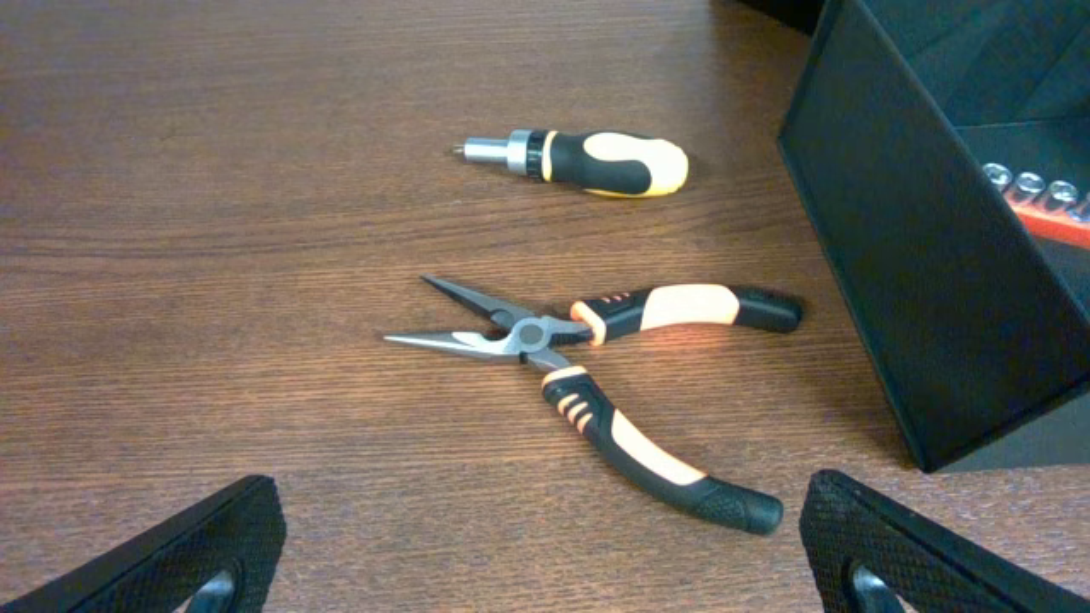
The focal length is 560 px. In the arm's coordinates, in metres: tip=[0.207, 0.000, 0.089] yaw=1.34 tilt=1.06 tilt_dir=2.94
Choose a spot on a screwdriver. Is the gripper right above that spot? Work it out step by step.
Screwdriver: at (622, 164)
Going straight down, the gripper lands at: (554, 588)
Gap right in the image ≈ 0.031 m
Gap up in the image ≈ 0.170 m
Image right, in the arm's axes = (cos(yaw), sin(yaw)) = (cos(1.34), sin(1.34)) = (0.229, 0.973)
Image up, in the arm's axes = (-sin(yaw), cos(yaw)) = (-0.973, 0.229)
Move = gap right · image right + gap up · image up = 0.031 · (0.229, 0.973) + 0.170 · (-0.973, 0.229) = (-0.158, 0.069) m
Target = tip + move = (0.207, 0.000) + (-0.158, 0.069) = (0.049, 0.069) m
Distance to move = √((-0.158)² + 0.069²) = 0.172 m
Lined up (within 0.02 m)? 0.172 ≥ 0.02, so no
